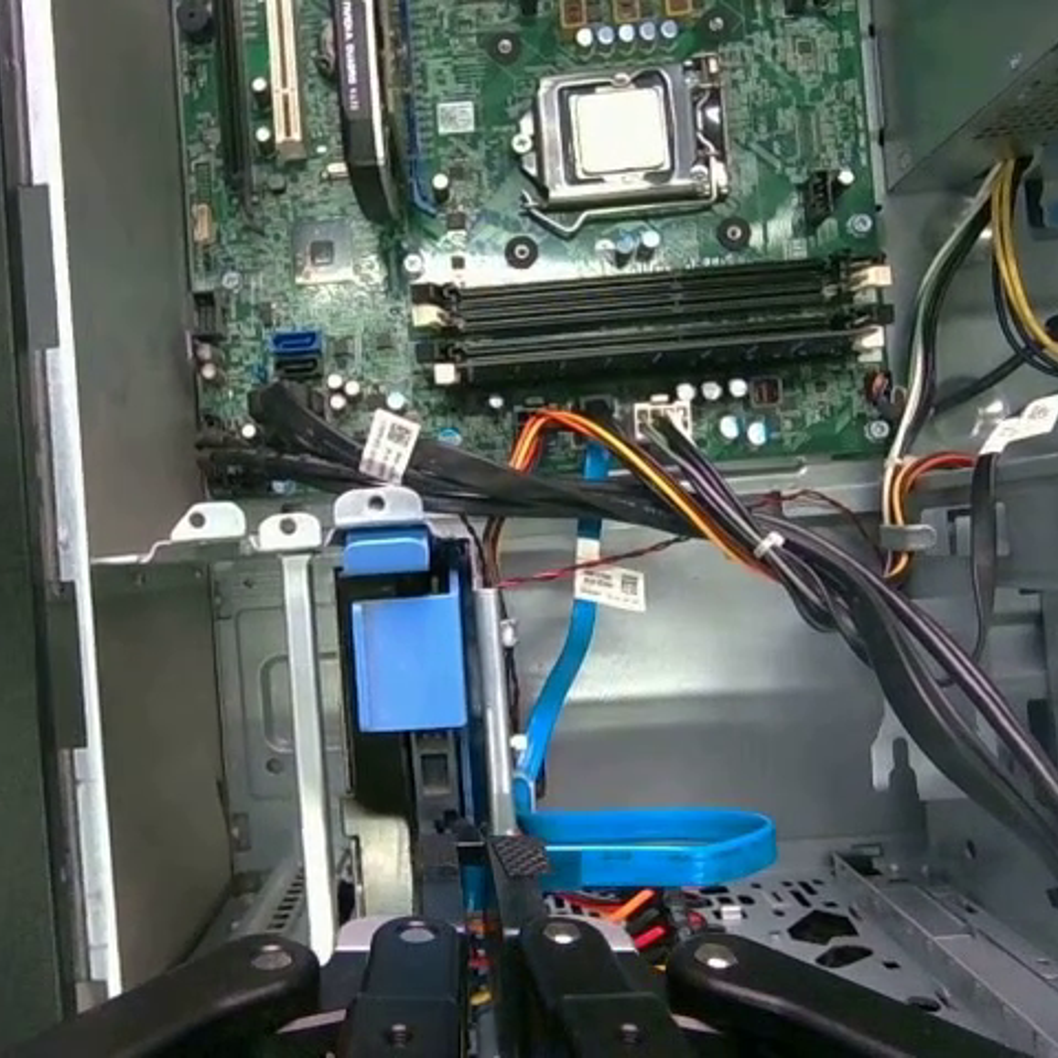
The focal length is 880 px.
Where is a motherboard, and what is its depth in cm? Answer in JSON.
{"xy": [474, 214], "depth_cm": 31.7}
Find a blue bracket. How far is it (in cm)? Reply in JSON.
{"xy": [411, 655], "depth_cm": 17.5}
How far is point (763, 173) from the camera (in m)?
0.310
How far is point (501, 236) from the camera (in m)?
0.316
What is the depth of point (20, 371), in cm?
16.4
